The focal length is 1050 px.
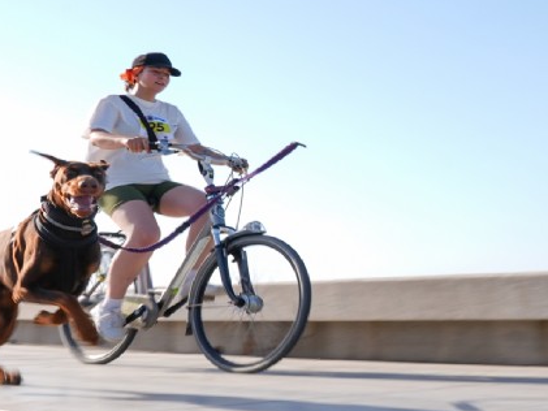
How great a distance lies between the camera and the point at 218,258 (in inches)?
225

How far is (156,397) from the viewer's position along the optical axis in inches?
189

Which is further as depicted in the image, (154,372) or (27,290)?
(154,372)

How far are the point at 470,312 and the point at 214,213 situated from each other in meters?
1.56

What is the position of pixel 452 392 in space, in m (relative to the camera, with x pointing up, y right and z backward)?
(-0.81, 0.77, -4.59)

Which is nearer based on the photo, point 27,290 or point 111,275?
point 27,290

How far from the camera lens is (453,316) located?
241 inches

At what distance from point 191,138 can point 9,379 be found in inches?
75.1

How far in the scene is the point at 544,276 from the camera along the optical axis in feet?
18.6

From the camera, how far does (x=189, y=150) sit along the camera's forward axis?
590cm

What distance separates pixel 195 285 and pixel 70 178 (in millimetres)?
1088

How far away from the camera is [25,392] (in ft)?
16.8

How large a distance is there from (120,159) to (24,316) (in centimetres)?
453

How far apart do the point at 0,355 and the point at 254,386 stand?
4140 mm

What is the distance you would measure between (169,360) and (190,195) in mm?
1783

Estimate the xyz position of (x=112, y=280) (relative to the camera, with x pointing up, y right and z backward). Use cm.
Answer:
(-44, -94, -613)

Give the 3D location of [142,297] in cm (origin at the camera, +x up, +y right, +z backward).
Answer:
(-55, -78, -625)

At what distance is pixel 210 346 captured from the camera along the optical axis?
5.86m

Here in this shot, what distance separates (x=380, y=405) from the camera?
4.21 metres

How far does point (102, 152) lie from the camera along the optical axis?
610 cm
